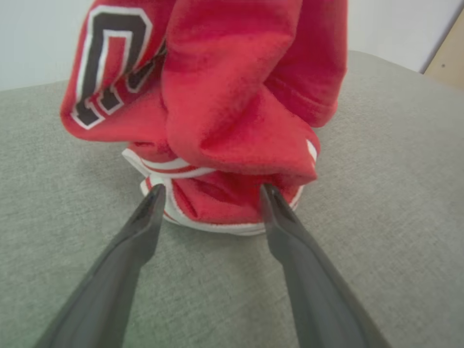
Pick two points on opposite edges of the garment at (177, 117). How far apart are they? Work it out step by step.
Actual size ≈ 15.0 cm
Opposite edges: (61, 117), (330, 117)
Size in pixels = 330 - 61 = 269 px
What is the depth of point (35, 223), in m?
0.115
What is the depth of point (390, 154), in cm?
18.6
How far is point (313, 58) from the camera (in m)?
0.117
